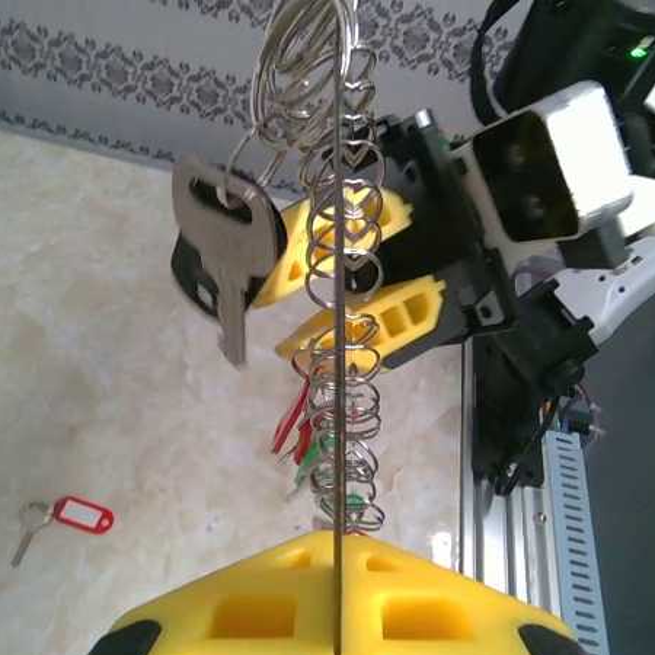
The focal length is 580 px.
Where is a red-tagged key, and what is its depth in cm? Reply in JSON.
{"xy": [74, 513], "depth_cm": 46.3}
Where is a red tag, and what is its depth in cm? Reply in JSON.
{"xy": [278, 433], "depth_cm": 53.7}
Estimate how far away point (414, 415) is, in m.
0.585
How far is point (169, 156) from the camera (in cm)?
81.7
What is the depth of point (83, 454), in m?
0.497
